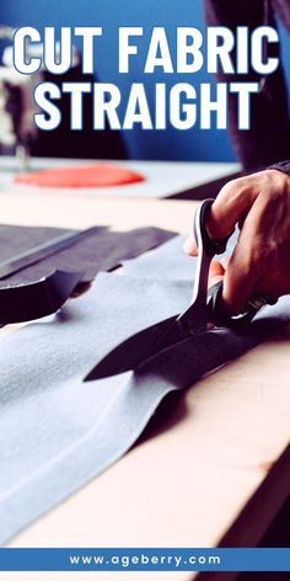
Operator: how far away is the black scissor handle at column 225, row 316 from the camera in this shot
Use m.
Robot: 1.39 m
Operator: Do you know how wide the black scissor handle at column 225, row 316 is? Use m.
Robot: 0.05 m
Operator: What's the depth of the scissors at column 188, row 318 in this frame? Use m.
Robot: 1.32 m
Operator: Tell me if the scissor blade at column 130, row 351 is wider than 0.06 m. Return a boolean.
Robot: false
